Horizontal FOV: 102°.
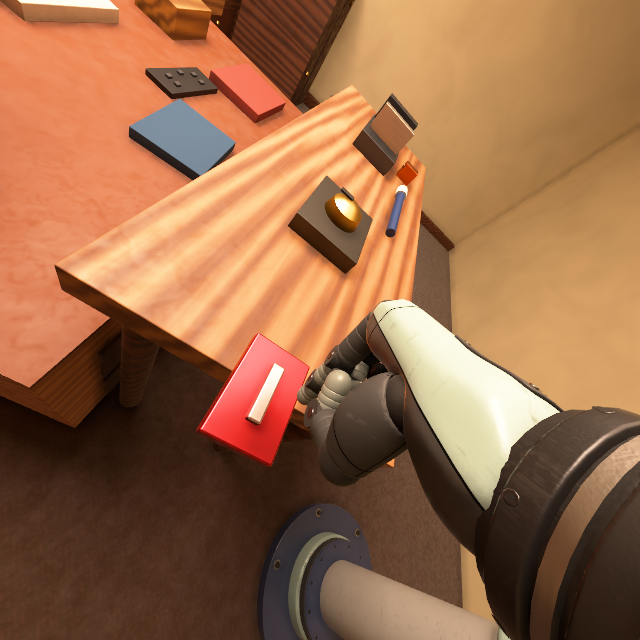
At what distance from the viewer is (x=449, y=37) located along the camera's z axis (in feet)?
6.958

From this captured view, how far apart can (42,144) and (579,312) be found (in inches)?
99.41

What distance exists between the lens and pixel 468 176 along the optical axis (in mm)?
2758

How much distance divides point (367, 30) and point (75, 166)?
9.540 feet

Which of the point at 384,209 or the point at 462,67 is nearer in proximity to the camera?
the point at 384,209

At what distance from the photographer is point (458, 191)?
2.884 meters

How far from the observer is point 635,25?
1831 mm

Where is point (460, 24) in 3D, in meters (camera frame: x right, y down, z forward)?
(1.120, -2.355, 2.057)

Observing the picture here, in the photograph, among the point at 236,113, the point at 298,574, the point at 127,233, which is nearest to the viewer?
the point at 127,233

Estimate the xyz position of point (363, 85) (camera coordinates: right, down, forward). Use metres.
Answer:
(0.419, -2.261, 2.489)

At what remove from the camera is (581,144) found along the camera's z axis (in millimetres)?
2334

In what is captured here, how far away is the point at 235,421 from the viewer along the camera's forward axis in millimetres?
188

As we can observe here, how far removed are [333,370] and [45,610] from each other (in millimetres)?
1052

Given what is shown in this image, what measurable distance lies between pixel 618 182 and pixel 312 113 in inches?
106.12

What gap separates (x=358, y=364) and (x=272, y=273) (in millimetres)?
264

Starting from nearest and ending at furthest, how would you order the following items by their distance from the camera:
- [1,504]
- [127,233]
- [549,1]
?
[127,233]
[1,504]
[549,1]

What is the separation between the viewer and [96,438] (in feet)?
2.594

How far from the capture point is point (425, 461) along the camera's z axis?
74 millimetres

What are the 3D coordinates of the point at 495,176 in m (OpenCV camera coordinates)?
(1.828, -1.495, 2.688)

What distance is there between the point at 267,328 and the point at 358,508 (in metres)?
1.218

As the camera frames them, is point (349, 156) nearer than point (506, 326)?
Yes

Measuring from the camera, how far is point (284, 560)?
35.41 inches

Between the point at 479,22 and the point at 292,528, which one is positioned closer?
the point at 292,528
